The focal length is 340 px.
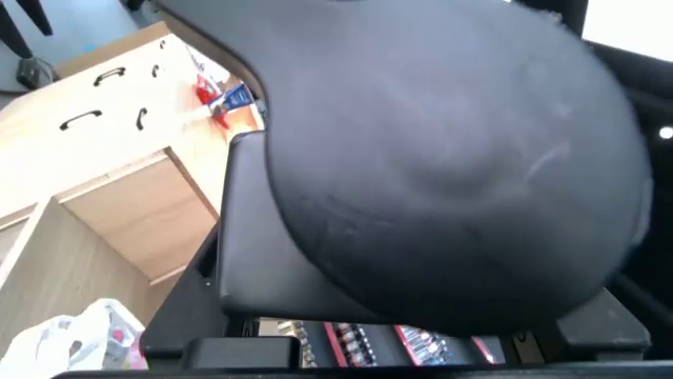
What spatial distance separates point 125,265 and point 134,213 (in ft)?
0.45

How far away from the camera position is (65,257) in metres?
0.66

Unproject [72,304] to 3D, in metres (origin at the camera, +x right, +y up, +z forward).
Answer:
(-0.474, -0.209, 0.620)

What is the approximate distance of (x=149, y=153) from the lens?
0.76m

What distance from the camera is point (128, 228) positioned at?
2.654 feet

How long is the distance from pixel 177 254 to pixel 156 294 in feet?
0.39

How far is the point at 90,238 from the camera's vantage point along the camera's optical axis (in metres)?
0.76

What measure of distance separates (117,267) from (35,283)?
0.22 metres

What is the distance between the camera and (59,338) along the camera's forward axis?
503 mm

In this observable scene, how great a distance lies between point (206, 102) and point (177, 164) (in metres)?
0.63

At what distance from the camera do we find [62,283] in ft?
2.04

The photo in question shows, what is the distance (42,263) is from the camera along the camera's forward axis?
0.61 metres

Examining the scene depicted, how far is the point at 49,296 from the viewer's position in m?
0.59

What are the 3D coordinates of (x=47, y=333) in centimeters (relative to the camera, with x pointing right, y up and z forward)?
(-42.5, -21.4, 51.1)

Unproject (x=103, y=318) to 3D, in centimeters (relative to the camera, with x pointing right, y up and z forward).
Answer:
(-38.0, -21.3, 56.6)

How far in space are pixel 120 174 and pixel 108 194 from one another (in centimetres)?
5.4

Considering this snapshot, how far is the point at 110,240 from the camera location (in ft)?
2.66

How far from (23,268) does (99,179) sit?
23.1 cm
